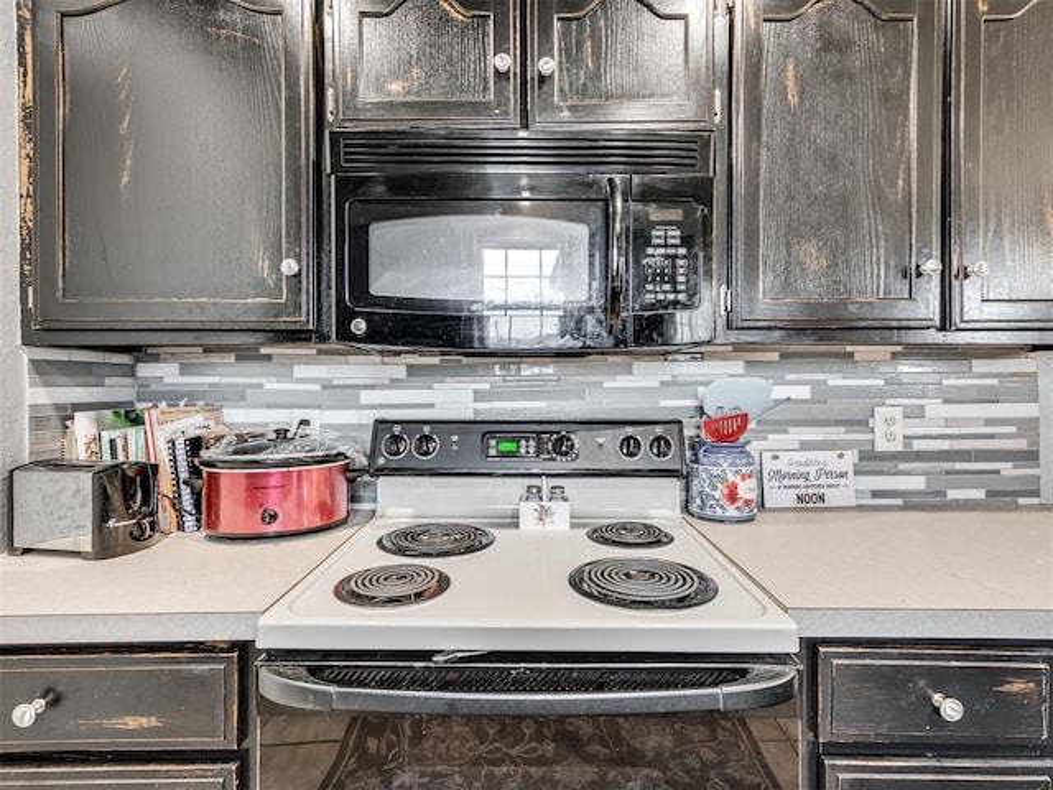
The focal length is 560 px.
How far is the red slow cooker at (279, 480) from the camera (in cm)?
120.9
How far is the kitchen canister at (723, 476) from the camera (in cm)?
137.9
